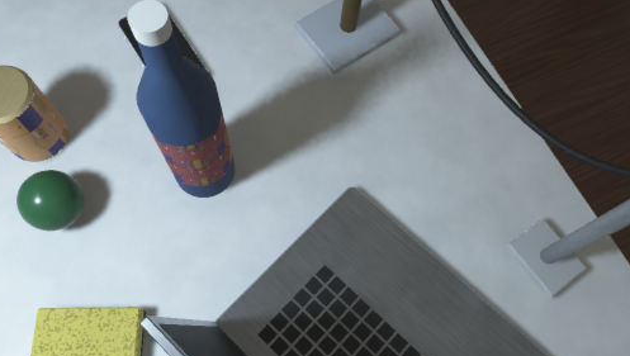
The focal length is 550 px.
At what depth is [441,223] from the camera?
68.3 centimetres

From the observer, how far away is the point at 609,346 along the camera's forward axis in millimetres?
636

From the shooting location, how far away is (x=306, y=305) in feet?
2.054

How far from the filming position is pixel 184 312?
0.629 metres

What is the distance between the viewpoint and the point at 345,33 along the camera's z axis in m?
0.764

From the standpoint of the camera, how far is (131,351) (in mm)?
587

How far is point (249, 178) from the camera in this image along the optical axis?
27.34 inches

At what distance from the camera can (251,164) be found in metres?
0.702

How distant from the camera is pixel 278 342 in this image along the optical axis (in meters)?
0.609
